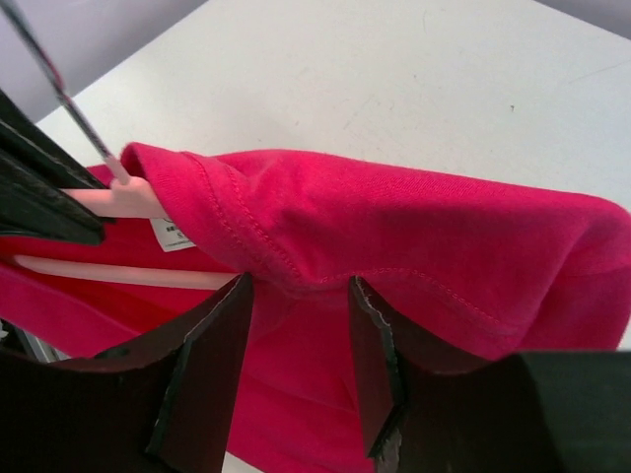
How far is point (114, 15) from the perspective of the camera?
1.952 feet

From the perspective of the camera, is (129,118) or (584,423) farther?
(129,118)

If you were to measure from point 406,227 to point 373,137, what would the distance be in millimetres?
363

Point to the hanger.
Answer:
(114, 200)

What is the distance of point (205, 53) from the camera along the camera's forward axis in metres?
0.586

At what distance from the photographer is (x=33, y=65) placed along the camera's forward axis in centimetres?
56.7

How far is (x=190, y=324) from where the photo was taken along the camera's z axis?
0.093 meters

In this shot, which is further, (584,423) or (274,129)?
(274,129)

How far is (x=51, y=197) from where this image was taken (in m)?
0.129

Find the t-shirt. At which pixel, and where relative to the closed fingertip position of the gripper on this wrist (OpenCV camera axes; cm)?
(414,227), offset (3.9, -2.2, -2.1)

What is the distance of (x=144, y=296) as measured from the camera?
0.672 ft

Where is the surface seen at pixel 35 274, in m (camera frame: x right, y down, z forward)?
(-0.147, 0.017, 0.200)

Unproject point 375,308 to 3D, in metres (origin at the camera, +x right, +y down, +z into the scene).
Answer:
(0.017, 0.019, 0.108)

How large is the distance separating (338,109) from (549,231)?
408 mm

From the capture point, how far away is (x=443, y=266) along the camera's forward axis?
0.143 meters

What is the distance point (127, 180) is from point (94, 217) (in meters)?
0.023

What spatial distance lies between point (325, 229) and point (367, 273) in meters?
0.027

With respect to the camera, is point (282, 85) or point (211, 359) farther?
point (282, 85)

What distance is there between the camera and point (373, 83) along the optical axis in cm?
50.4
